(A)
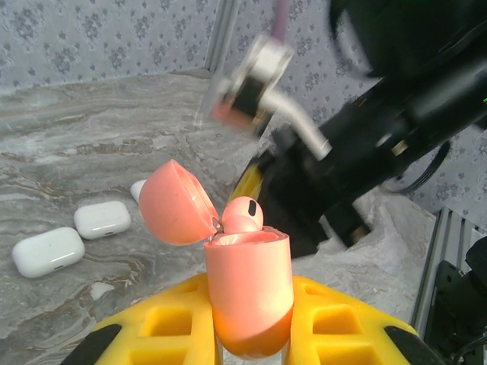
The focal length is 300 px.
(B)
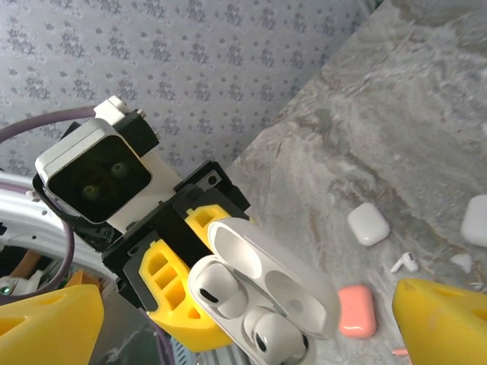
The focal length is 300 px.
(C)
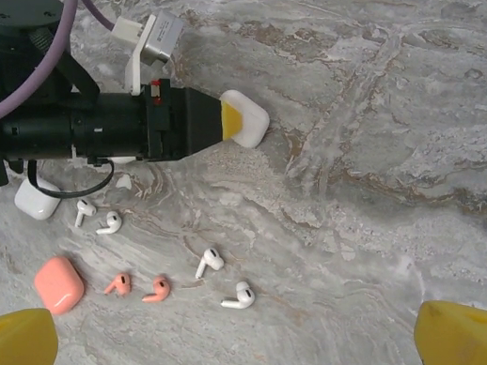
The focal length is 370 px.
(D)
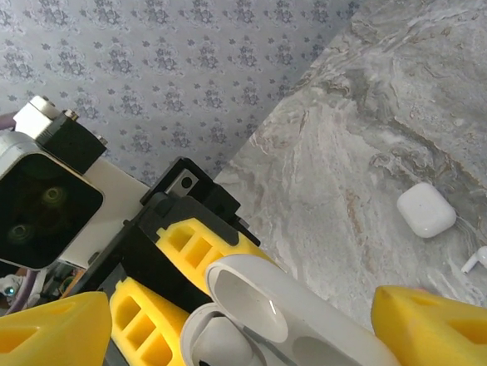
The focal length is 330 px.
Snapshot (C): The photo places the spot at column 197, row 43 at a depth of 464 mm.
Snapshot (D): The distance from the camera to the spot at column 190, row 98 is 696 mm.
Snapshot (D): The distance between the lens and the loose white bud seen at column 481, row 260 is 295 mm.
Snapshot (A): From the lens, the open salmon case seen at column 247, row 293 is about 64 mm away.
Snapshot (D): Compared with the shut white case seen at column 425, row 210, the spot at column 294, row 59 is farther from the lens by 389 mm.
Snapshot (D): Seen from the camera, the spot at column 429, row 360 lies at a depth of 69 mm.
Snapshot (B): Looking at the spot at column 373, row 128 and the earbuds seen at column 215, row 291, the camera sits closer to the earbuds seen at column 215, row 291.
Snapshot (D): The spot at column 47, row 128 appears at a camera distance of 126 mm.
